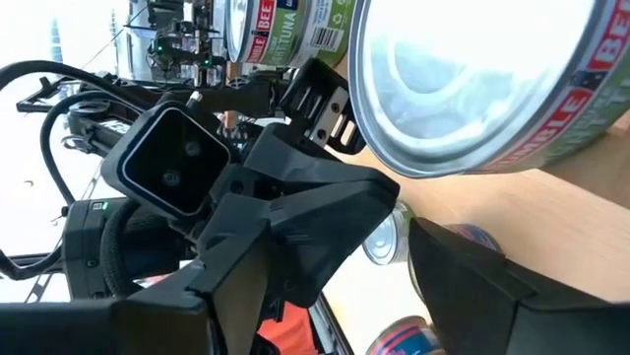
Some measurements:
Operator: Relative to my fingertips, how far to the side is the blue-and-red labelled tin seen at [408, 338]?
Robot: Right by 8.7 centimetres
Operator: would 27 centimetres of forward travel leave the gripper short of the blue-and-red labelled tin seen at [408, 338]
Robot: No
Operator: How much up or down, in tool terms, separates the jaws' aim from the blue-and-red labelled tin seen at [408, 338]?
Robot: Down by 21.0 centimetres
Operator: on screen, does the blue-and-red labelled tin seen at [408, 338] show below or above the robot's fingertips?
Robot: Below
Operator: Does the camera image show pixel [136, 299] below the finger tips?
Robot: Yes
